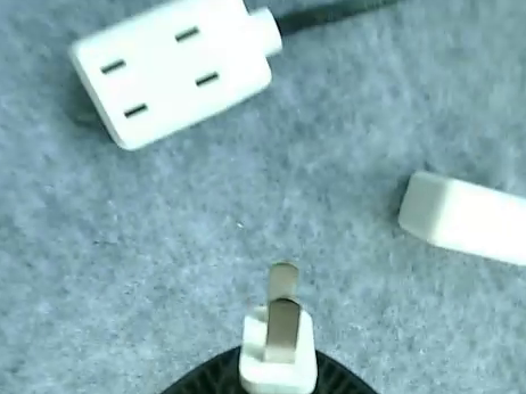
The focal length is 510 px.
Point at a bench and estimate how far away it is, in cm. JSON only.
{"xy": [30, 277], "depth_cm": 15.6}
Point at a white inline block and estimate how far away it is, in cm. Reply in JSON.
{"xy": [483, 219], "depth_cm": 15.8}
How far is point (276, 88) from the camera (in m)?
0.161
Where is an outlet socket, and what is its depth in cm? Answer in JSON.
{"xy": [173, 67], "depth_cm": 13.5}
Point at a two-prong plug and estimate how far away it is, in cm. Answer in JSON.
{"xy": [278, 347], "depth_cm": 11.2}
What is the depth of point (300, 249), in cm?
17.6
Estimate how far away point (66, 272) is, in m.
0.158
